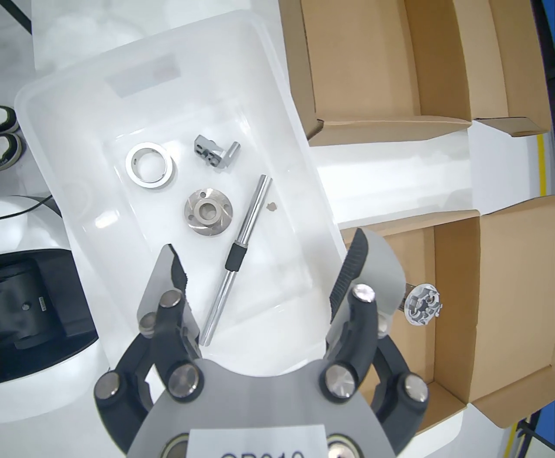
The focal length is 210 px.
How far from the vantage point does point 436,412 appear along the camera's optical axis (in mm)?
301

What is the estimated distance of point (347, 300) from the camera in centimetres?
7.9

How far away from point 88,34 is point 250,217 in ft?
0.904

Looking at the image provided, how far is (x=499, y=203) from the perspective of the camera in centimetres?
37.0

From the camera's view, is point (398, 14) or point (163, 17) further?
point (398, 14)

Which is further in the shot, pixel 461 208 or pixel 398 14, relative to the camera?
pixel 461 208

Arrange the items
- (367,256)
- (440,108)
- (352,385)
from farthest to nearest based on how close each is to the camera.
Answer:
(440,108) > (367,256) > (352,385)

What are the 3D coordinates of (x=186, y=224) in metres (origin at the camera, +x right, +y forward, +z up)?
(-0.106, 0.255, 0.002)

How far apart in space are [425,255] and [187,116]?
1.331ft

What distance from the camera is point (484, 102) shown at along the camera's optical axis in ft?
0.818

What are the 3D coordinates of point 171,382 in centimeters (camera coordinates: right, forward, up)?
(-2.7, 5.5, -4.2)

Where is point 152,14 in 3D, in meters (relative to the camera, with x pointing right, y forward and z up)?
(-0.137, 0.218, 0.245)

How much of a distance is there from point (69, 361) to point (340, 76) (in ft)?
1.607

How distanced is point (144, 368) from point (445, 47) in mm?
438

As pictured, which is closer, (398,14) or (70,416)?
(70,416)

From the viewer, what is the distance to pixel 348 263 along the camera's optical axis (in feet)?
0.319

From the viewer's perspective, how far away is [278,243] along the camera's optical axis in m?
0.283

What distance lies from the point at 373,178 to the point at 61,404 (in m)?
0.505

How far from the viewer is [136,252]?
24.4cm

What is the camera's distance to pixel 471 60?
0.237m

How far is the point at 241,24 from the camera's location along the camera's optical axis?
0.540ft

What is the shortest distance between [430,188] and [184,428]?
16.13 inches

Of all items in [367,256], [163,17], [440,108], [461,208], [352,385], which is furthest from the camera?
[461,208]
